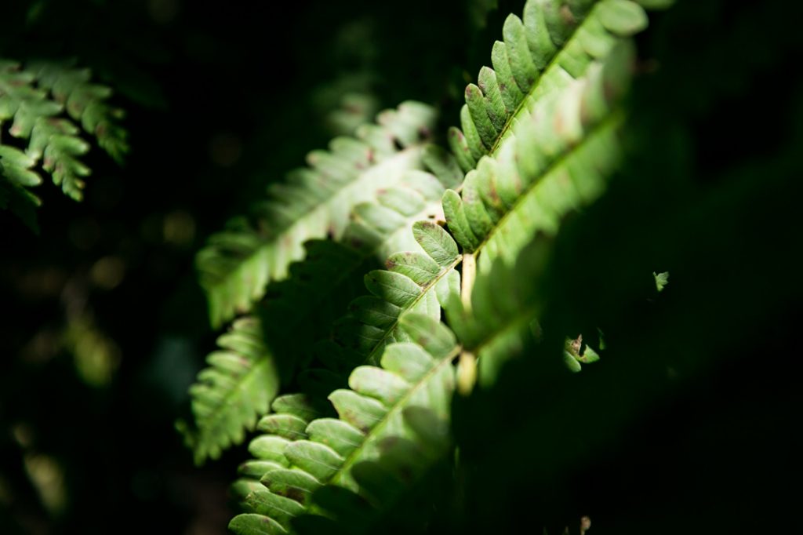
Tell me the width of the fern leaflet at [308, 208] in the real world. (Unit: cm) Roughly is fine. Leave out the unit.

2

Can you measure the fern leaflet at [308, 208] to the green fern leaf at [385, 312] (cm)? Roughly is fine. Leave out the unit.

5

